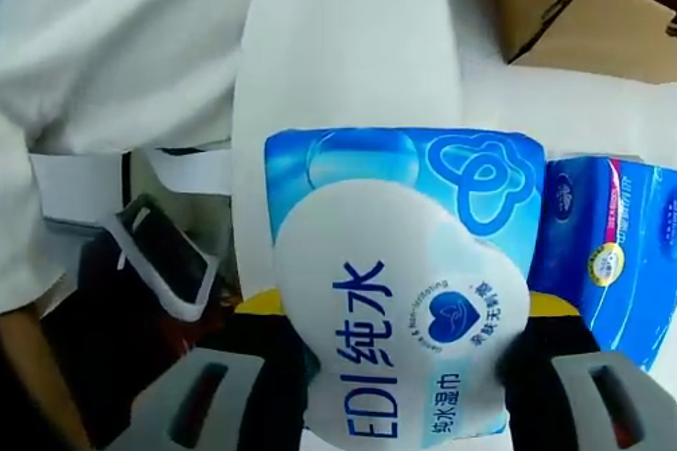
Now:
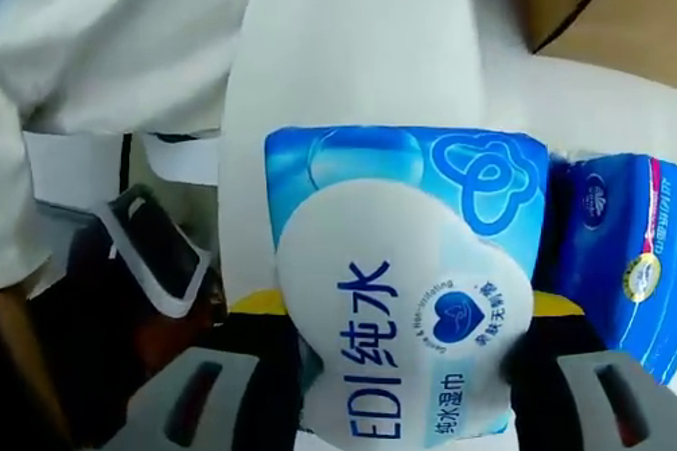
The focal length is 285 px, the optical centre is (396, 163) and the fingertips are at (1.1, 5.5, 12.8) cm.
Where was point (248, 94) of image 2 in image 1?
[252, 104]
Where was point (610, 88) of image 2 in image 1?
[582, 88]
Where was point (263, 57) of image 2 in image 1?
[262, 66]
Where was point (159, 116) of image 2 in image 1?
[165, 133]
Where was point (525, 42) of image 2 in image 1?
[501, 53]
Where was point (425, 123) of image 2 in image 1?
[420, 124]
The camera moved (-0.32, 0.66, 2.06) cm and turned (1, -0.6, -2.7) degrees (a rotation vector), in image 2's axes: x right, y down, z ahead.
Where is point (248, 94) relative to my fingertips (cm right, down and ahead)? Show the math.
Match in image 1: (252, 104)
Lens distortion: too large to triangulate
Estimated depth ≈ 13.9 cm
Right of the camera ≈ -8.2 cm
Down from the camera ≈ -3.8 cm
From the fingertips = (right, down, depth) - fingertips = (-8.2, -3.8, 13.9) - (1.1, 5.5, 12.8) = (-9.3, -9.3, 1.1) cm
Would the fingertips close on that exact spot? no
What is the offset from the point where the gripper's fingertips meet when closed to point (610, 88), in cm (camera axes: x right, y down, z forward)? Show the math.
Match in image 1: (582, 88)
Lens distortion: too large to triangulate
Estimated depth ≈ 14.0 cm
Right of the camera ≈ 13.7 cm
Down from the camera ≈ -4.8 cm
From the fingertips = (right, down, depth) - fingertips = (13.7, -4.8, 14.0) - (1.1, 5.5, 12.8) = (12.6, -10.3, 1.2) cm
Would the fingertips close on that exact spot? no
